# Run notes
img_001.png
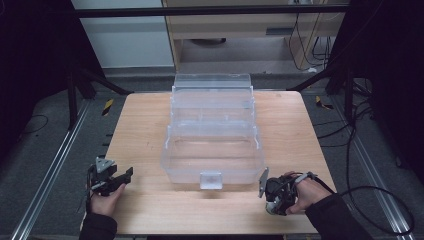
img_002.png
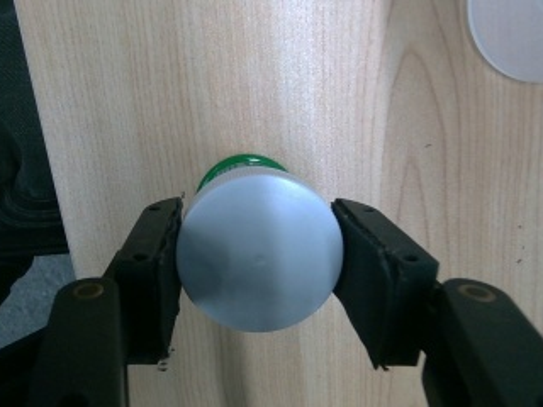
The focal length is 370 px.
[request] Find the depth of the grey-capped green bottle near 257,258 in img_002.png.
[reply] 3.2 inches
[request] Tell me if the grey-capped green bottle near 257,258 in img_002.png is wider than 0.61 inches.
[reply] yes
